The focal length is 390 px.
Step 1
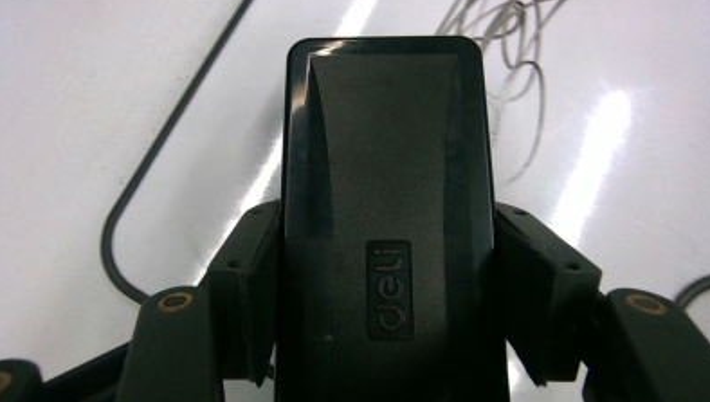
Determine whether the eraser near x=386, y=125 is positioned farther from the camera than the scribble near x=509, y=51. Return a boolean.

False

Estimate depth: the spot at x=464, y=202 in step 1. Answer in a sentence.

The camera's distance to the spot at x=464, y=202 in step 1 comes out to 3.2 in.

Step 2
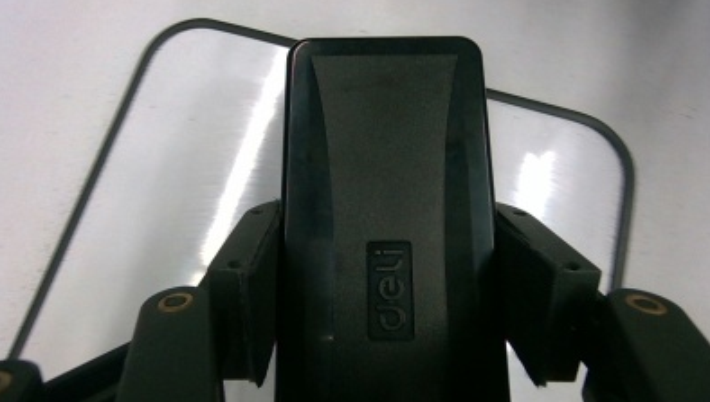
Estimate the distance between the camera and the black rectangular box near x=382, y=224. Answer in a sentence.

The z-distance from the camera to the black rectangular box near x=382, y=224 is 3.2 in.

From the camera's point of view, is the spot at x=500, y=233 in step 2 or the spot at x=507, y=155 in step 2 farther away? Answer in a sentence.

Comparing the spot at x=500, y=233 in step 2 and the spot at x=507, y=155 in step 2, the more distant object is the spot at x=507, y=155 in step 2.

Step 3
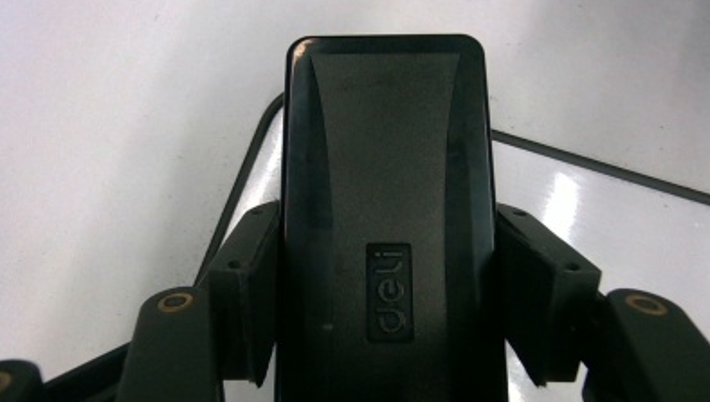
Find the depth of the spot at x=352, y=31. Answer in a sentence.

The z-distance from the camera to the spot at x=352, y=31 is 5.4 in.

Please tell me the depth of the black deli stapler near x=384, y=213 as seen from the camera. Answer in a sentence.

The z-distance from the camera to the black deli stapler near x=384, y=213 is 3.2 in.

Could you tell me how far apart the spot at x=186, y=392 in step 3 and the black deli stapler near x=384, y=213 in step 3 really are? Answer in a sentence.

The Euclidean distance from the spot at x=186, y=392 in step 3 to the black deli stapler near x=384, y=213 in step 3 measures 1.9 in.

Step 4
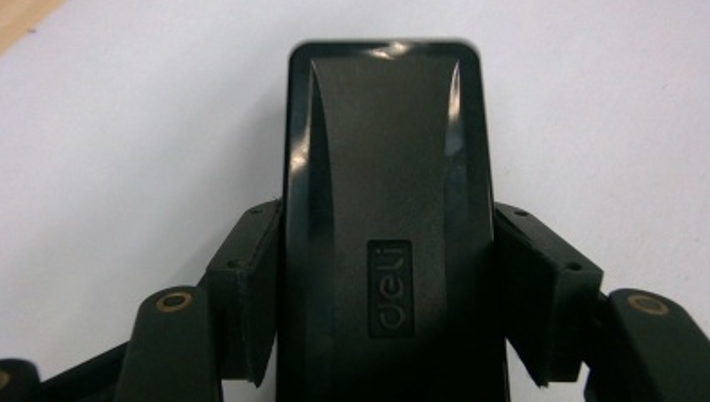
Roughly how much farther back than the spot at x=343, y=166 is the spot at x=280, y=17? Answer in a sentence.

The camera's distance to the spot at x=280, y=17 is greater than its distance to the spot at x=343, y=166 by 2.5 in.

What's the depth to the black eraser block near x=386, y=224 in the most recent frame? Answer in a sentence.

The range from the camera to the black eraser block near x=386, y=224 in the most recent frame is 3.2 in.

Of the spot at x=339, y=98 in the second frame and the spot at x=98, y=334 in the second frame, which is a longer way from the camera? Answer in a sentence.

In terms of distance to the camera, between the spot at x=339, y=98 in the second frame and the spot at x=98, y=334 in the second frame the larger belongs to the spot at x=98, y=334 in the second frame.

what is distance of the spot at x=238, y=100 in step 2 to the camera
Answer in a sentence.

Seen from the camera, the spot at x=238, y=100 in step 2 lies at a depth of 5.1 in.

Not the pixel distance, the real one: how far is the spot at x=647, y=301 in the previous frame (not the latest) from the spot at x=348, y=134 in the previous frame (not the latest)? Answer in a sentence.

The straight-line distance between the spot at x=647, y=301 in the previous frame (not the latest) and the spot at x=348, y=134 in the previous frame (not the latest) is 2.4 in.

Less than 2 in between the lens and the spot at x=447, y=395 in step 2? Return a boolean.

False

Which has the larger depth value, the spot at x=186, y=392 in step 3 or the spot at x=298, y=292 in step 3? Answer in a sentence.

Seen from the camera, of the spot at x=186, y=392 in step 3 and the spot at x=298, y=292 in step 3 the further one is the spot at x=298, y=292 in step 3.

